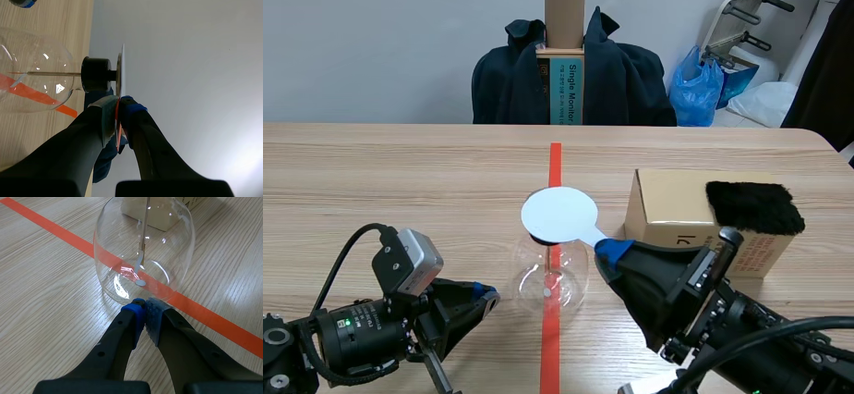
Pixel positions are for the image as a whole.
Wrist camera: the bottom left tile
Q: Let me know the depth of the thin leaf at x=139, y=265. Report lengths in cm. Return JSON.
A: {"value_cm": 19.9}
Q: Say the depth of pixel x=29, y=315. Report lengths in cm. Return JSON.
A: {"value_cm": 16.9}
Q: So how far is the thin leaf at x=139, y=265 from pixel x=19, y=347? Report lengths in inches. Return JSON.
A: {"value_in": 6.0}
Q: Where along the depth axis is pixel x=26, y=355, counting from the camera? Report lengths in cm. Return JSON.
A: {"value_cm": 14.7}
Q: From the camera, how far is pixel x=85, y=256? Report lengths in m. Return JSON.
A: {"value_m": 0.217}
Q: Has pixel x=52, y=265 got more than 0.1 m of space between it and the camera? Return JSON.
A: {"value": true}
